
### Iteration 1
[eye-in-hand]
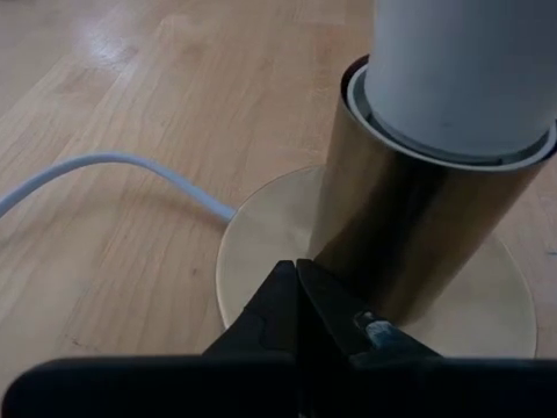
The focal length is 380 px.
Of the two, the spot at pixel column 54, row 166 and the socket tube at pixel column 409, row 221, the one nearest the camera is the socket tube at pixel column 409, row 221.
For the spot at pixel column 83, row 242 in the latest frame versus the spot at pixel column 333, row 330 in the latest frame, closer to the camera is the spot at pixel column 333, row 330 in the latest frame.
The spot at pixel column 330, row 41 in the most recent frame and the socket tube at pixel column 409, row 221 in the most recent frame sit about 23 cm from each other.

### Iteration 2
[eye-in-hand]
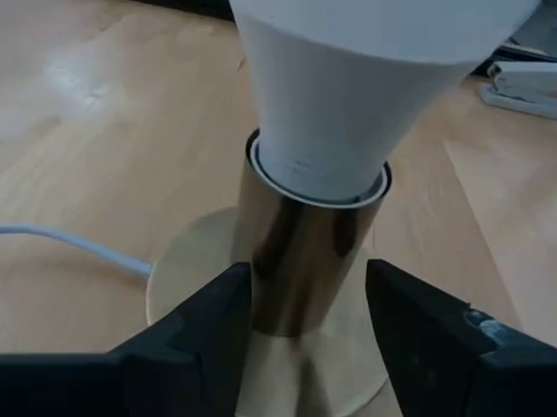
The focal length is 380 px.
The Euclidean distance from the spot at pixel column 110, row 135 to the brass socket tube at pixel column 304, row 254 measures 17 cm.
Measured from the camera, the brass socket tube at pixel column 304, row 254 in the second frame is 10 cm away.
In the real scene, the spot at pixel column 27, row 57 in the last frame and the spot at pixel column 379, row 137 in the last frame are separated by 30 cm, point to point.

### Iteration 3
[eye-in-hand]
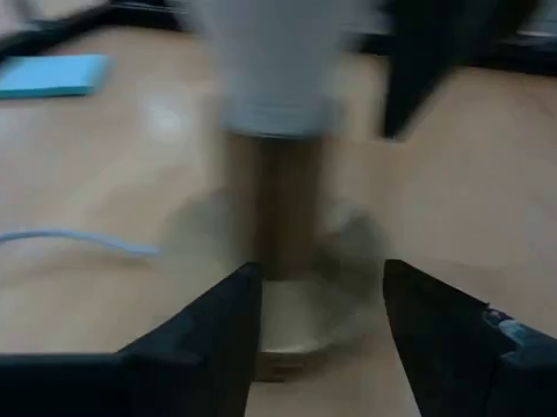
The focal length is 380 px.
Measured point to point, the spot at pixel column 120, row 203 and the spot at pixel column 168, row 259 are 5 cm apart.

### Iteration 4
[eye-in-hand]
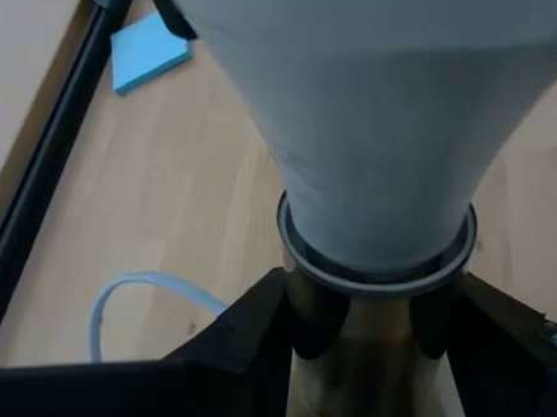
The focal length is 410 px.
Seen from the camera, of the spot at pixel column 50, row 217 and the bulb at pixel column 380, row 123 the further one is the spot at pixel column 50, row 217.
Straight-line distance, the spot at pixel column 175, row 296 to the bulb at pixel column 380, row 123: 24 cm.
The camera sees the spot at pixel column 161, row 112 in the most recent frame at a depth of 34 cm.

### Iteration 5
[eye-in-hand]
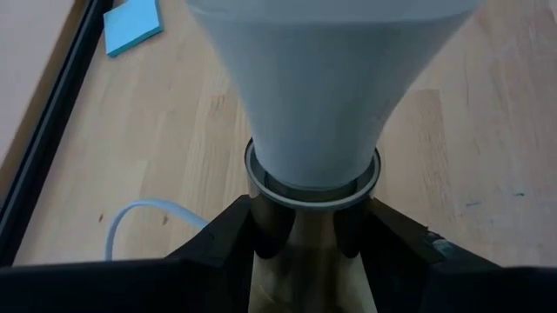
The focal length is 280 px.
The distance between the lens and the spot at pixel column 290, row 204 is 7 cm.
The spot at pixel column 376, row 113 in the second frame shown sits 7 cm from the camera.
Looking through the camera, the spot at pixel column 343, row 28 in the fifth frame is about 4 cm away.
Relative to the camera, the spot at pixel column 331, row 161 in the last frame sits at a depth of 6 cm.
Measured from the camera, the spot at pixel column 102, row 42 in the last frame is 35 cm away.
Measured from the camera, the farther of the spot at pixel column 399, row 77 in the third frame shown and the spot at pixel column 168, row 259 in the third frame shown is the spot at pixel column 168, row 259 in the third frame shown.
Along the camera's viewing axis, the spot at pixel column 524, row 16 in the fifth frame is 22 cm out.
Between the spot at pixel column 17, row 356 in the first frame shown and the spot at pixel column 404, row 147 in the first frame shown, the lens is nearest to the spot at pixel column 404, row 147 in the first frame shown.
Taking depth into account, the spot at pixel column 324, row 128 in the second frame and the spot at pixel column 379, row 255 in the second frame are 13 cm apart.
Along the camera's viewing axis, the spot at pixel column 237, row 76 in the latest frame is 5 cm out.
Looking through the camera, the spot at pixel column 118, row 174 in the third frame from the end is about 21 cm away.
